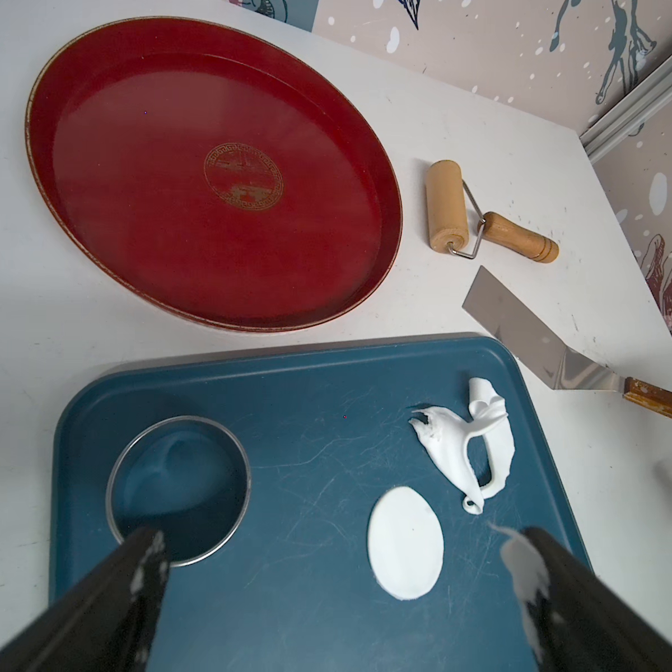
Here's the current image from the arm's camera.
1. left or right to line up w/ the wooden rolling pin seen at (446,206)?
From what I can see, right.
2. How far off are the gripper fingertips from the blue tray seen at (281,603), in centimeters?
About 17.6 centimeters straight-line.
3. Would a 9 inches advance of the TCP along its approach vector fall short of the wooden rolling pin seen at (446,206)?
yes
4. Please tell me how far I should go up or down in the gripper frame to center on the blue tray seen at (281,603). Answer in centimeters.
The gripper should go 15.6 centimeters down.
